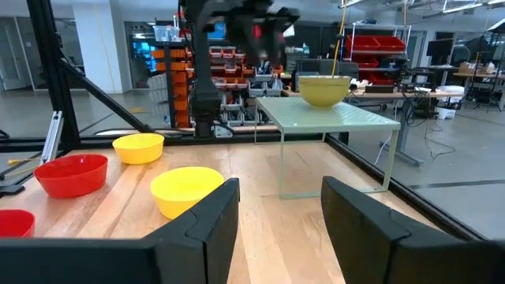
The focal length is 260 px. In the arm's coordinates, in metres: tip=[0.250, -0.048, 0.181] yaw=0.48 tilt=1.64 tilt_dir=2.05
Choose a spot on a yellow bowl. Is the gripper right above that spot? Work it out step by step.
Yellow bowl: pixel (181, 186)
Spot straight below the gripper: below the picture
Error right in the picture ≈ -0.142 m
Error up in the picture ≈ 0.338 m
Picture right, in the arm's axes = (cos(yaw), sin(yaw)) = (cos(0.48), sin(0.48)) = (0.887, 0.462)
Picture up, in the arm's axes = (-sin(yaw), cos(yaw)) = (-0.462, 0.887)
Move = error right * picture right + error up * picture up = -0.142 * (0.887, 0.462) + 0.338 * (-0.462, 0.887) = (-0.282, 0.234) m
Goal = tip + move = (0.250, -0.048) + (-0.282, 0.234) = (-0.032, 0.186) m
Distance to move = sqrt((-0.282)^2 + 0.234^2) = 0.366 m
Lined up (within 0.02 m)? 0.366 >= 0.02, so no
